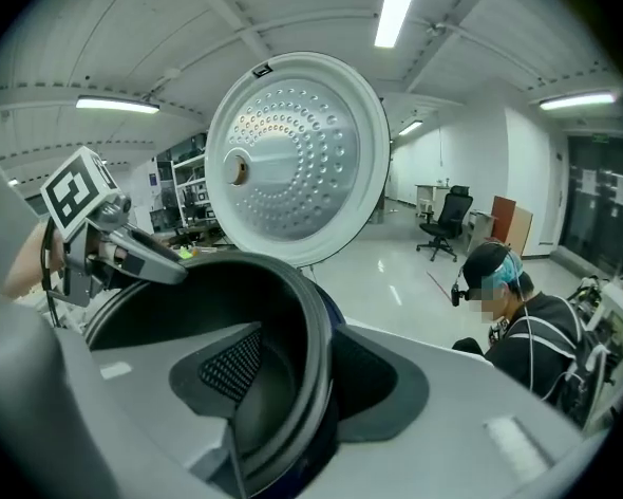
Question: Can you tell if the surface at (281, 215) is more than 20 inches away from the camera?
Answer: no

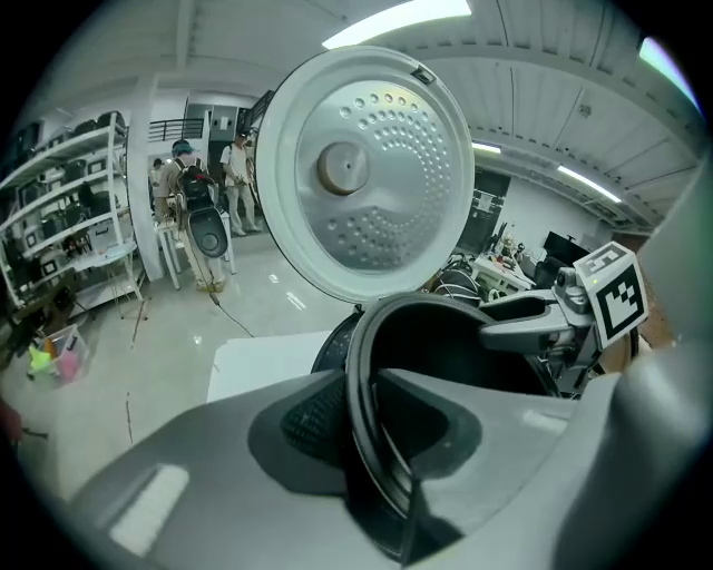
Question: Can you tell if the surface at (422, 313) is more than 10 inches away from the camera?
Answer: no

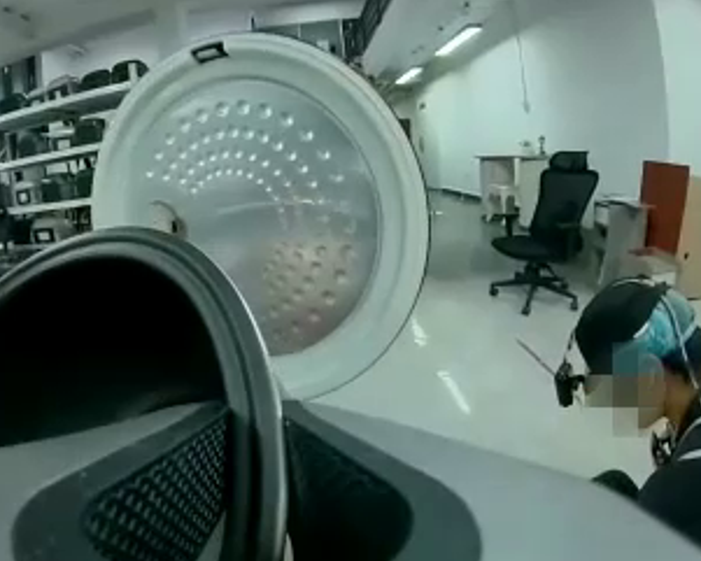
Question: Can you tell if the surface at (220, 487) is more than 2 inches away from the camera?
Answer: yes

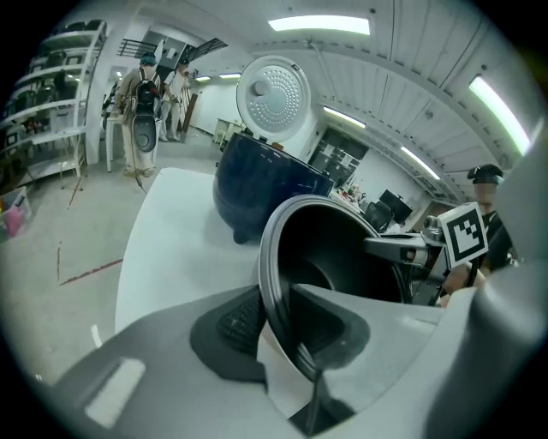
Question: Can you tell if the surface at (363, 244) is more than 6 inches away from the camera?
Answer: yes

